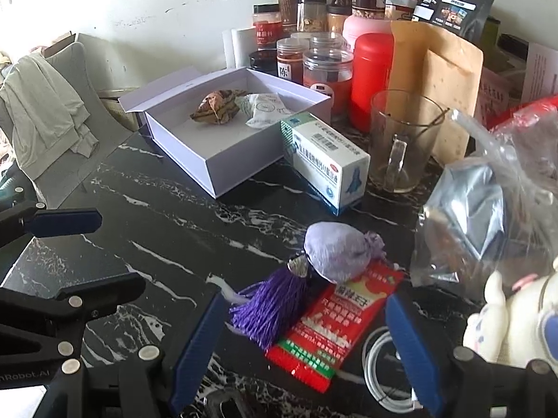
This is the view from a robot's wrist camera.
Between the white printed snack packet and the purple tassel, the lens is nearest to the purple tassel.
The breadth of the purple tassel is about 0.05 metres.
